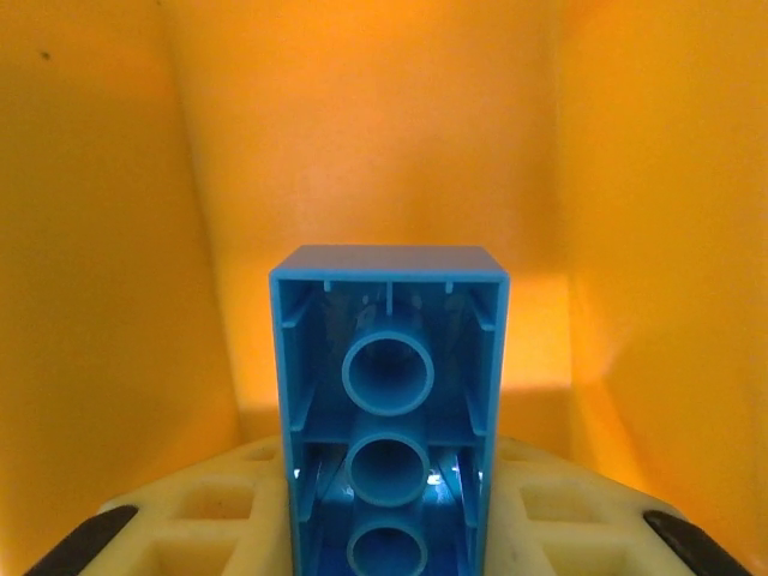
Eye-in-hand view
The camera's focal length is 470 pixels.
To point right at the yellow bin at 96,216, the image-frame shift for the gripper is up.
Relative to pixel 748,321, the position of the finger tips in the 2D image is lower.
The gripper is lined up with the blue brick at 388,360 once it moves 0 mm to the left and 24 mm up.
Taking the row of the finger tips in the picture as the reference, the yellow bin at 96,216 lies above it.
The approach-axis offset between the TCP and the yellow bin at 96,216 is 14 mm.
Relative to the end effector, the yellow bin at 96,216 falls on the left.
